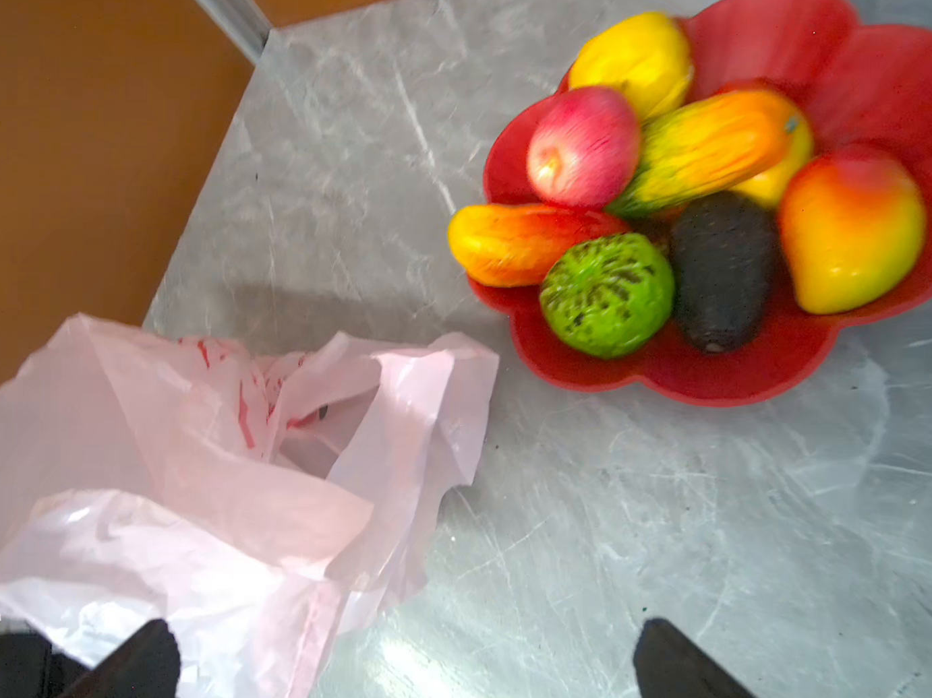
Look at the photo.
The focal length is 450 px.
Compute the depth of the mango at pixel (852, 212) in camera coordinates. Its depth is about 208mm.
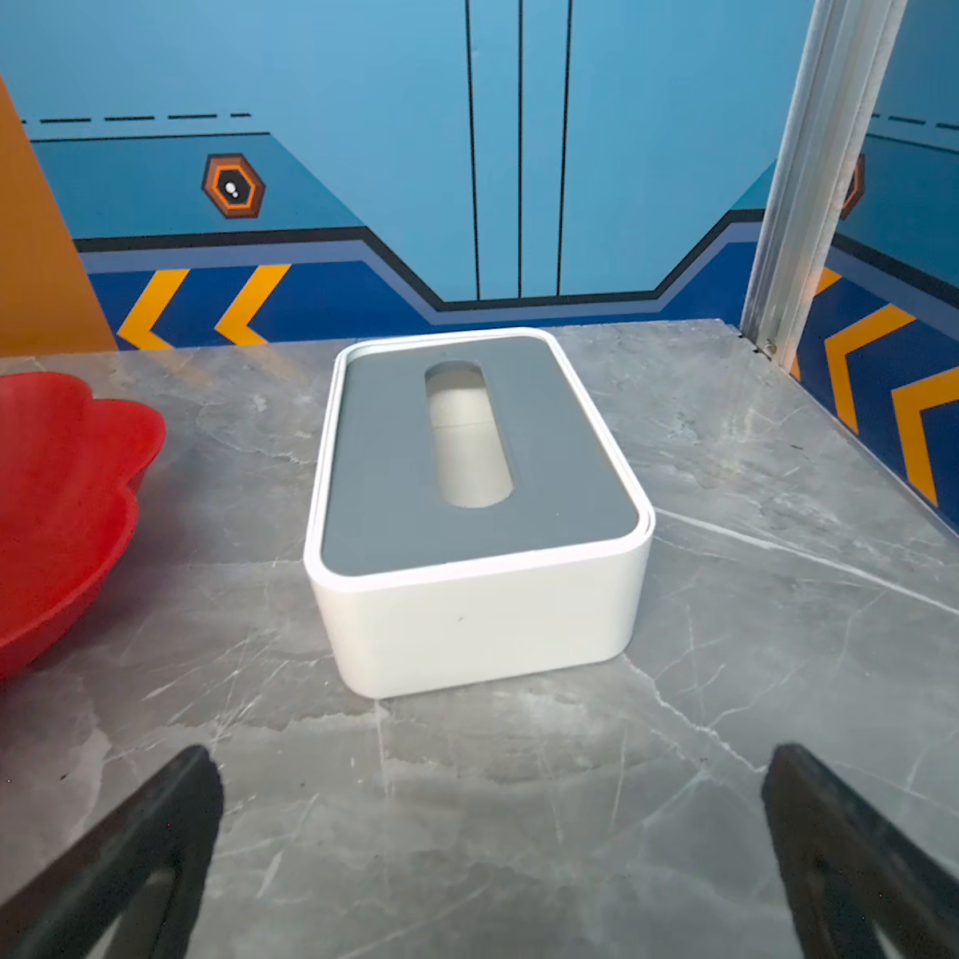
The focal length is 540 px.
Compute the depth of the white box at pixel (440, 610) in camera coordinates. Its depth is about 182mm.
